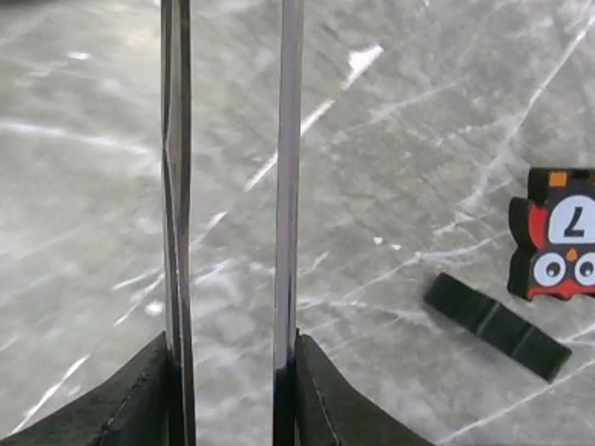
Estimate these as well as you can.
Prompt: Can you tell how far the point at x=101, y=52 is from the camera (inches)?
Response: It's roughly 11.3 inches from the lens.

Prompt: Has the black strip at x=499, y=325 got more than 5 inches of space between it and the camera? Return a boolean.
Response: true

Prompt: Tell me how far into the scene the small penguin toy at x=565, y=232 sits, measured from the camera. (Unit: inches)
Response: 12.6 inches.

